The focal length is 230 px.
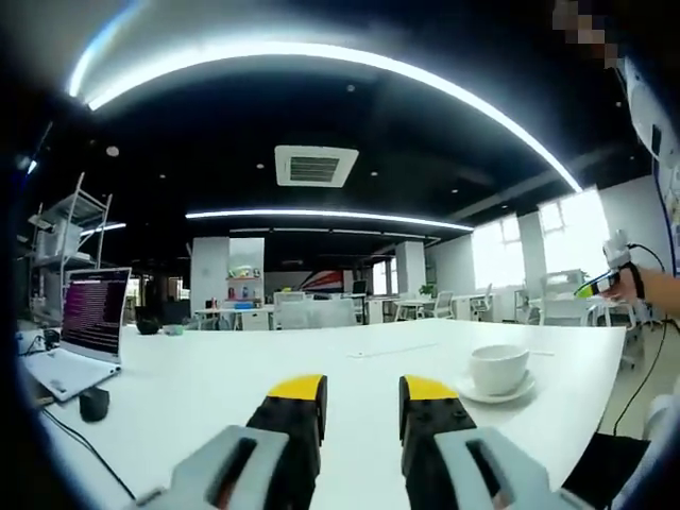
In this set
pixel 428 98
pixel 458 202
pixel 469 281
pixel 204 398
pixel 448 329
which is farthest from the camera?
pixel 469 281

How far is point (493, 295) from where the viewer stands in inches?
178.96

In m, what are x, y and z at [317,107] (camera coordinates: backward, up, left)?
(-1.736, 1.644, 0.383)

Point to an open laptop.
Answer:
(86,324)

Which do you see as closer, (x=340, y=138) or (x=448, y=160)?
(x=340, y=138)

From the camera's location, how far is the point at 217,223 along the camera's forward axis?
4.282 m

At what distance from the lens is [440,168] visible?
287.5 cm

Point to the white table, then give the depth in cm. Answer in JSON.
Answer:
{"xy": [319, 357], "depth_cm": 62.0}

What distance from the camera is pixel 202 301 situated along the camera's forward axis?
4.461 m

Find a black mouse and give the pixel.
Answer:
(94,403)

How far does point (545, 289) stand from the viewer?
141.1cm

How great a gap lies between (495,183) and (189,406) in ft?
14.253

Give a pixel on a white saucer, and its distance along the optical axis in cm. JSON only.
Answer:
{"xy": [496, 392], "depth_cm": 25.2}

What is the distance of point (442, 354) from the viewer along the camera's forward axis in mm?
564

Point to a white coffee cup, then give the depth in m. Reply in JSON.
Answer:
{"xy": [497, 368], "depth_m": 0.250}

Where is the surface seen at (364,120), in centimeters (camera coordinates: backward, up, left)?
(-197.8, 164.1, -9.4)

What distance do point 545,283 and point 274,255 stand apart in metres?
5.375

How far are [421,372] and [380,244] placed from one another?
5809 millimetres

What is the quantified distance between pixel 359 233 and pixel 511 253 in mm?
3973

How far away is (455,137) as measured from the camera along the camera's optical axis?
217.1cm

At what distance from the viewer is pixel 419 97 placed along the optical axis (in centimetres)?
161.2

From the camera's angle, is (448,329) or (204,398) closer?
(204,398)
